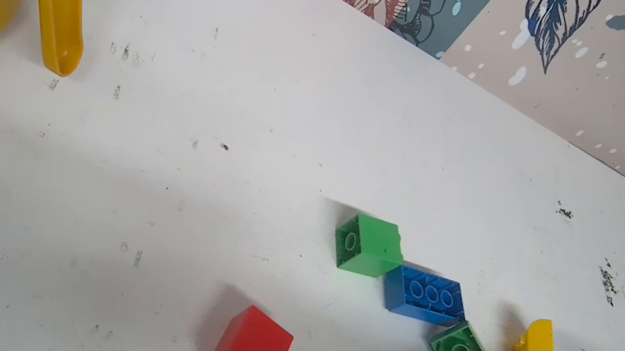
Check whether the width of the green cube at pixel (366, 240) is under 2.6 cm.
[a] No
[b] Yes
[a] No
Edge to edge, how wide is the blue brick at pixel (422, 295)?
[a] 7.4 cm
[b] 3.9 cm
[b] 3.9 cm
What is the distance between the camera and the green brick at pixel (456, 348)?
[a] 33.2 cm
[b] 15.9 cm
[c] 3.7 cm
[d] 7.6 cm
[a] 33.2 cm
